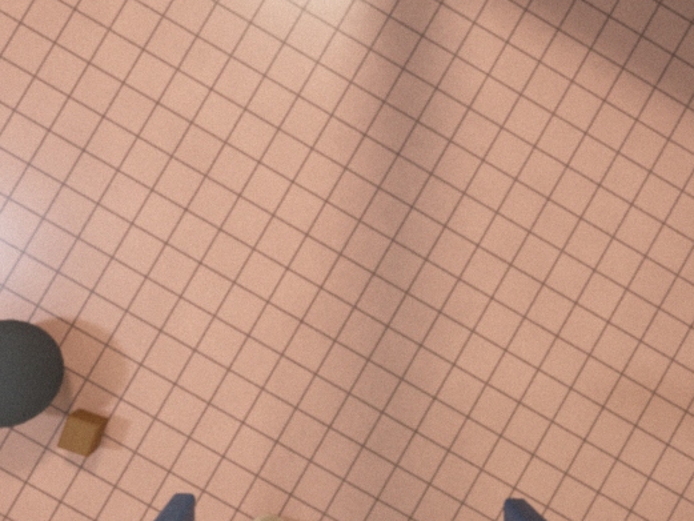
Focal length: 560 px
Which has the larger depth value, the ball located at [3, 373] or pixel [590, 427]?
Pixel [590, 427].
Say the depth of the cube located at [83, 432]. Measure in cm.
Close to 35.8 cm.
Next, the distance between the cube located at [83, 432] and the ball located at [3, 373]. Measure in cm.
6.9 cm or so.
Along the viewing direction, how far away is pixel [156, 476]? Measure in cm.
Somewhere near 38.4 cm.
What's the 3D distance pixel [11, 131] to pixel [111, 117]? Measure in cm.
About 6.8 cm, straight-line.
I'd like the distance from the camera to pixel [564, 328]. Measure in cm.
Depth: 40.8 cm.
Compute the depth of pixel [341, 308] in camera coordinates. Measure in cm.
Roughly 39.4 cm.
